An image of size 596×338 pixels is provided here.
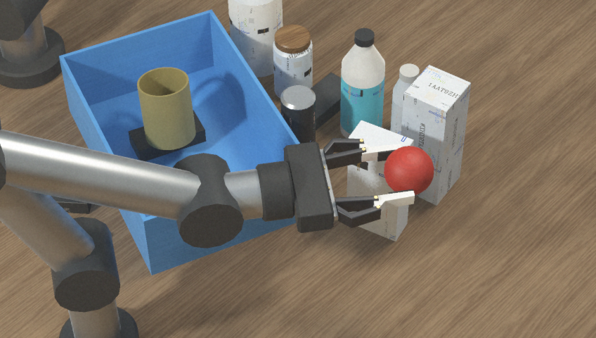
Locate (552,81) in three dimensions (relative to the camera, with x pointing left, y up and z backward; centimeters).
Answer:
(-42.4, 14.6, -212.4)

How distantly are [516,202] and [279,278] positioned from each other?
388mm

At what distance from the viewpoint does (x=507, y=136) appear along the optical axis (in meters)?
2.037

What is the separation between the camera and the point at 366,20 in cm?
223.6

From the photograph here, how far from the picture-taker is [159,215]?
1.579 m

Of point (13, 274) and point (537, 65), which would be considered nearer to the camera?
point (13, 274)

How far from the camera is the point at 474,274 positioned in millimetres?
1846

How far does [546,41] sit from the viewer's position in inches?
86.33

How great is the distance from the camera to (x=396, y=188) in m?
1.630

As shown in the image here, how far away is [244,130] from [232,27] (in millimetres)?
175

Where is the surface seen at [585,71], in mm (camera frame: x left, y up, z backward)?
(-483, 164, -2140)

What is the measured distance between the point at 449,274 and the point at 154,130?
49.8cm

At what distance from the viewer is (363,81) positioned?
6.343 ft

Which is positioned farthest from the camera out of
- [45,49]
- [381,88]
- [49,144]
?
[45,49]

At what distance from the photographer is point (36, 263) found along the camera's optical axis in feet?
6.134

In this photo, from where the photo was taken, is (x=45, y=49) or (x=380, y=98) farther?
(x=45, y=49)

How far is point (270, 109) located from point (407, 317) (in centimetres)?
38.0
